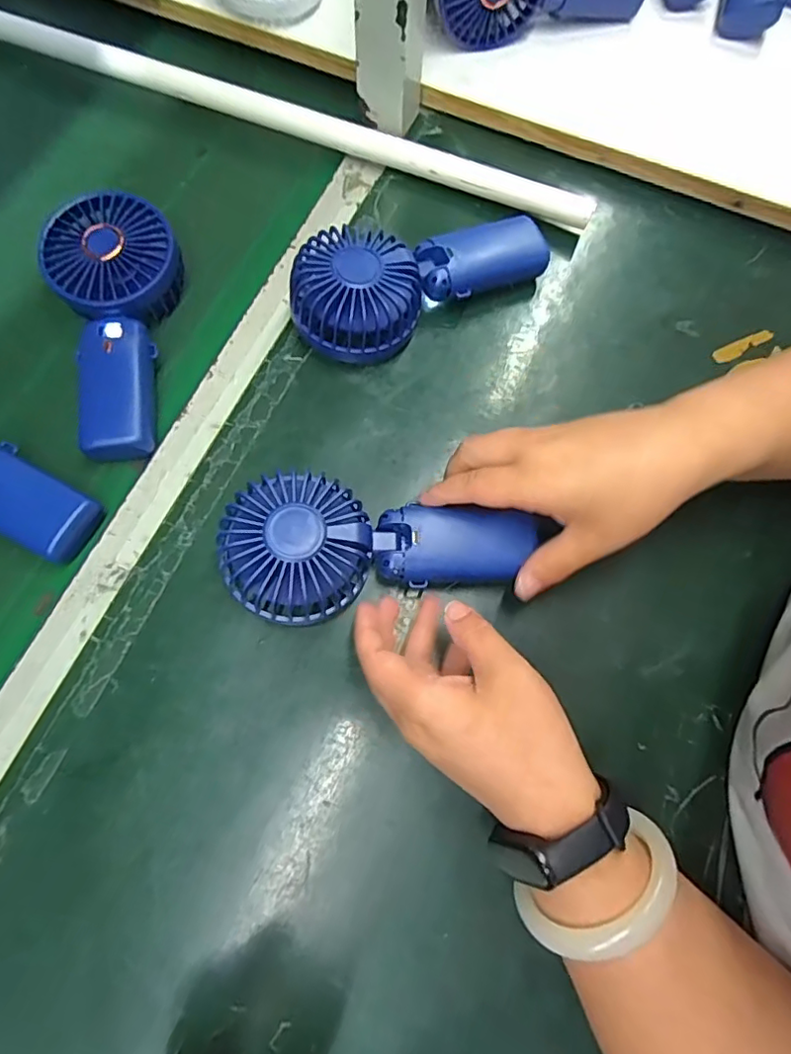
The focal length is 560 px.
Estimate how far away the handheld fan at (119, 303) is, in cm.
37.9
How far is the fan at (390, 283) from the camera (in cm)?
39.1
